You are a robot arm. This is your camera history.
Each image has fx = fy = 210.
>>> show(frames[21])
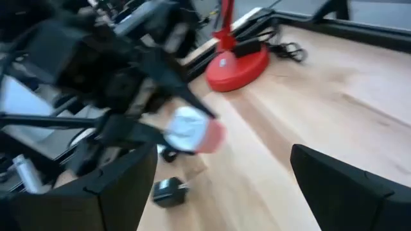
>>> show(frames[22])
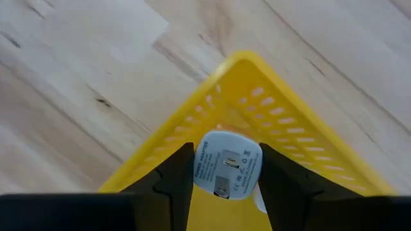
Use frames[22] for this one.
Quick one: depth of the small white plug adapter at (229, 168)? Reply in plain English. From where the picture was taken, the small white plug adapter at (229, 168) is about 9.2 centimetres away.
